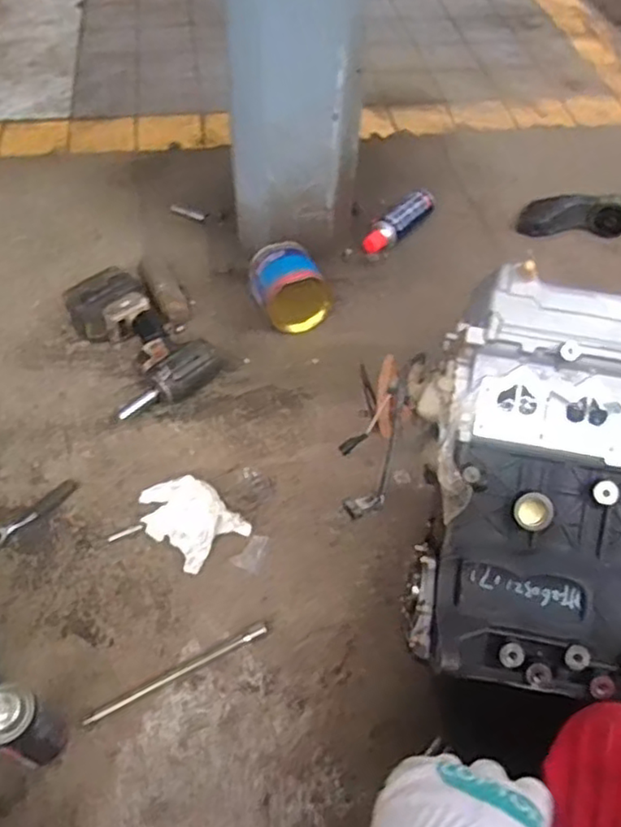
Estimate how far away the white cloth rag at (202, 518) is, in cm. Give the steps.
Edge pixels: (141, 492), (207, 558)
Physical size across the line of sight ≈ 13.7 cm
Apparent size = √((207 − 141)² + (558 − 492)²) = 93 px
Focal length ≈ 650 px
Depth = focal length × physical size ÷ apparent size = 650 × 13.7 ÷ 93 = 95.8 cm
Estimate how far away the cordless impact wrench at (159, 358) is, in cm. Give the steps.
Edge pixels: (112, 266), (177, 402)
Physical size across the line of sight ≈ 25.2 cm
Apparent size = √((177 − 112)² + (402 − 266)²) = 151 px
Depth = focal length × physical size ÷ apparent size = 650 × 25.2 ÷ 151 = 108.5 cm
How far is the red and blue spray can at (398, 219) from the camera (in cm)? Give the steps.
Edge pixels: (363, 252), (431, 194)
Physical size across the line of sight ≈ 18.0 cm
Apparent size = √((431 − 363)² + (252 − 194)²) = 89 px
Depth = focal length × physical size ÷ apparent size = 650 × 18.0 ÷ 89 = 131.5 cm
